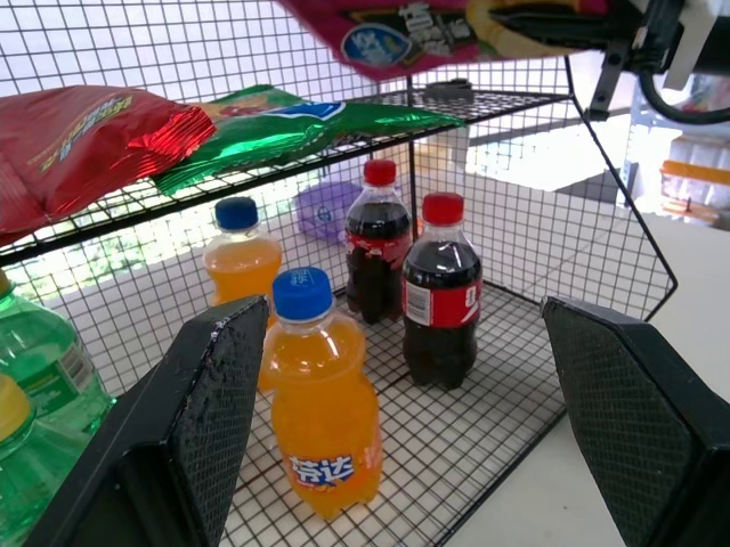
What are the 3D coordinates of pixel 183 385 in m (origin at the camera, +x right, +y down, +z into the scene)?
(-0.026, 0.016, 0.063)

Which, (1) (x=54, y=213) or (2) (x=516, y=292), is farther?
(2) (x=516, y=292)

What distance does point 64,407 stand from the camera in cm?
26.4

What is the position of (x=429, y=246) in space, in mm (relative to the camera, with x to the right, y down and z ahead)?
(44, -20, 314)

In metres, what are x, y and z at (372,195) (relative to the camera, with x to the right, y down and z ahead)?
(0.005, -0.067, 0.380)

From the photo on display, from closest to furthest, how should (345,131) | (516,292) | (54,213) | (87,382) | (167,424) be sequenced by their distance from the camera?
(167,424) → (54,213) → (345,131) → (87,382) → (516,292)

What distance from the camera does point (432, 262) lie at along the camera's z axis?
0.311 m

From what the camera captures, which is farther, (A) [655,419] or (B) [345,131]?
(B) [345,131]

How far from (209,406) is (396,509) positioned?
24.6 cm

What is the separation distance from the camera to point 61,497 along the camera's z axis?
0.053 m

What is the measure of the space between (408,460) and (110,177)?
0.253m

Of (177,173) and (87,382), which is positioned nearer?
(177,173)

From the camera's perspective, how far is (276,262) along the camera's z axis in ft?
1.067

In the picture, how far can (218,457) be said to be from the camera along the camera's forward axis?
2.76 inches

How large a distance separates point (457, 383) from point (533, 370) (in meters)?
0.071

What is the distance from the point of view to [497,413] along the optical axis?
1.111 feet

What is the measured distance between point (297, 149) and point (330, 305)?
0.077 metres

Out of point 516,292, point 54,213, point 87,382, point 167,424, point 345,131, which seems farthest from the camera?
point 516,292

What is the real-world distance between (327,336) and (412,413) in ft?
0.493

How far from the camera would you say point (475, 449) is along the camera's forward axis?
0.312 m

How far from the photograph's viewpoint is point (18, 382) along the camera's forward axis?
246 millimetres

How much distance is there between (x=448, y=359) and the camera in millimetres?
334

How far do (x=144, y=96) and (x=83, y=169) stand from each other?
0.146 ft
